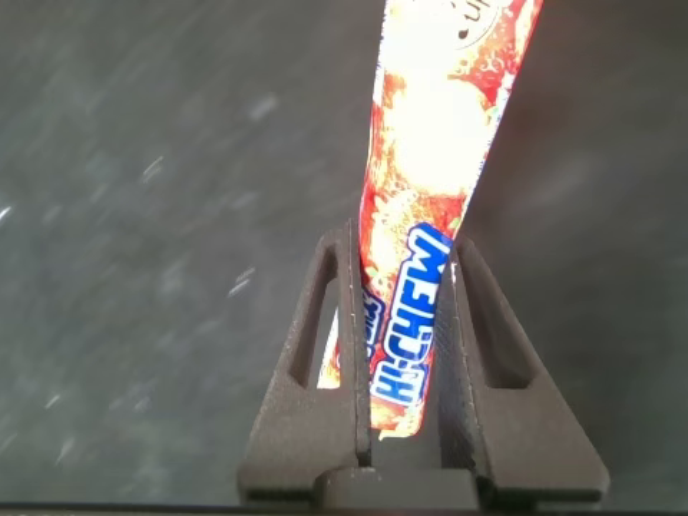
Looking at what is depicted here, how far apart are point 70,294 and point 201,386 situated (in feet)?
0.224

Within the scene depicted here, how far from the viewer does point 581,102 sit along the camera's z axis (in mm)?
172

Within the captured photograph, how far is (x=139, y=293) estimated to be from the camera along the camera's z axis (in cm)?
20.1

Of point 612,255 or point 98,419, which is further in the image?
point 98,419

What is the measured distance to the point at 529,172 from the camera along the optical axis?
180 millimetres

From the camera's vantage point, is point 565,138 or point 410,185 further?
point 565,138

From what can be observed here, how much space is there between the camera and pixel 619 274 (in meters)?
0.191

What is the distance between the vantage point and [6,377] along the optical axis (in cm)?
21.5

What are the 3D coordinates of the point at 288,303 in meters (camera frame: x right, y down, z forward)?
(-0.023, 0.019, 0.201)

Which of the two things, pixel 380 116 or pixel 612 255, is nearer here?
pixel 380 116

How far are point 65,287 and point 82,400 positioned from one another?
5.6cm

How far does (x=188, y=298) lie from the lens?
20.1 centimetres

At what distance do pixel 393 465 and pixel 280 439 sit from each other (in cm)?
16.6

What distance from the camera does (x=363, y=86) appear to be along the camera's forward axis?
17.4 centimetres

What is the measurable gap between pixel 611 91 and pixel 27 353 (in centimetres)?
26.7

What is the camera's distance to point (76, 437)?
22.4cm

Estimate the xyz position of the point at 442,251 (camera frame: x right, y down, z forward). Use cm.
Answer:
(2.2, -0.1, 10.1)
